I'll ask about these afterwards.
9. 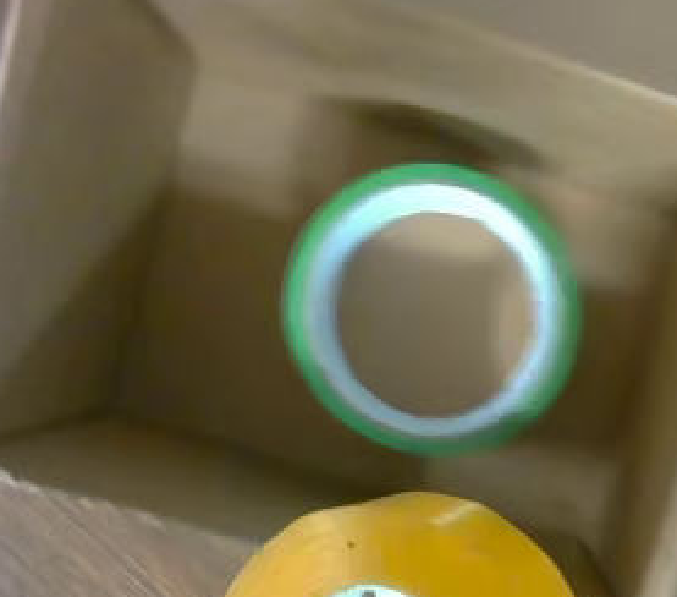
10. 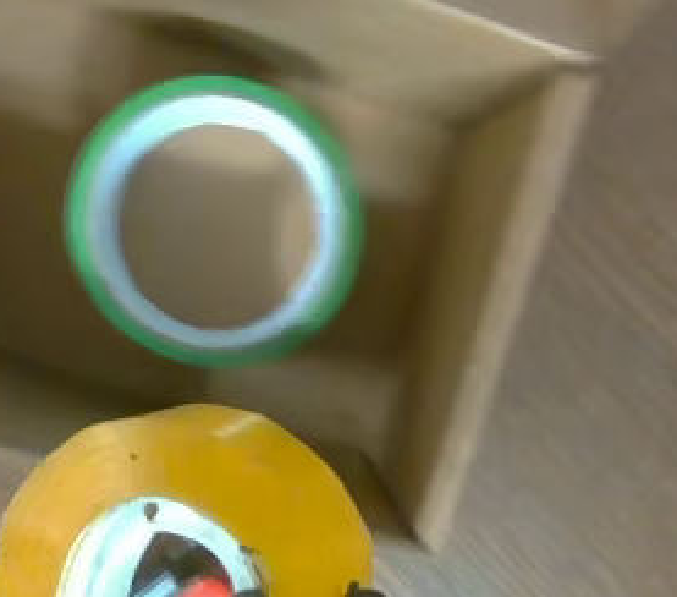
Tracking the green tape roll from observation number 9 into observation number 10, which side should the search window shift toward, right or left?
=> Left.
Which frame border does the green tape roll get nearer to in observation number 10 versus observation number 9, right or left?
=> Left.
